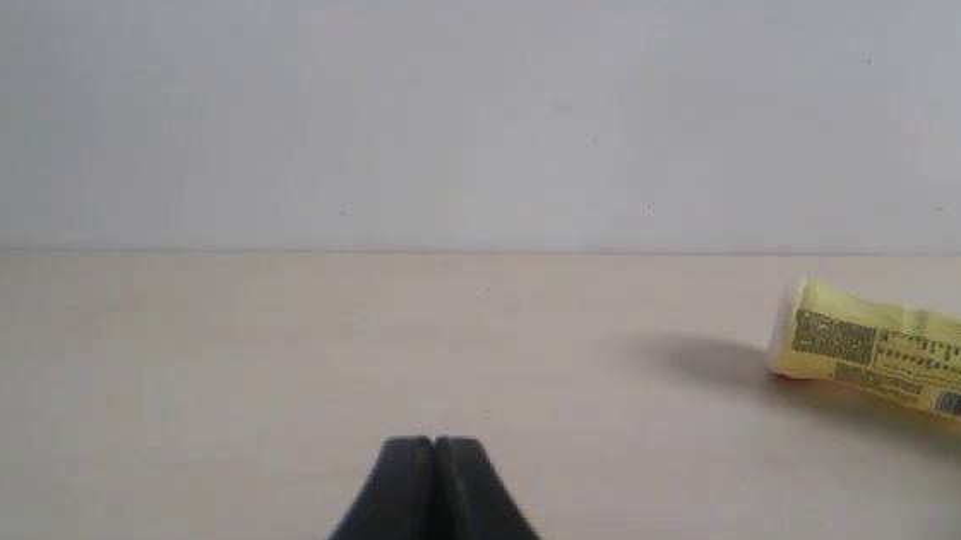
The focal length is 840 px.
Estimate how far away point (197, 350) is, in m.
0.57
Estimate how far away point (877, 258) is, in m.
0.74
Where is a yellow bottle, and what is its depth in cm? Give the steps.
Position in the image: (883, 354)
Endpoints: (874, 394), (900, 305)
Apparent size = sqrt((900 - 874)^2 + (394 - 305)^2) = 93 px
True size: about 5.6 cm
Distance = focal length * true size / apparent size = 840 * 5.6 / 93 = 50.6 cm
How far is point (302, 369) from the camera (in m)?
0.55
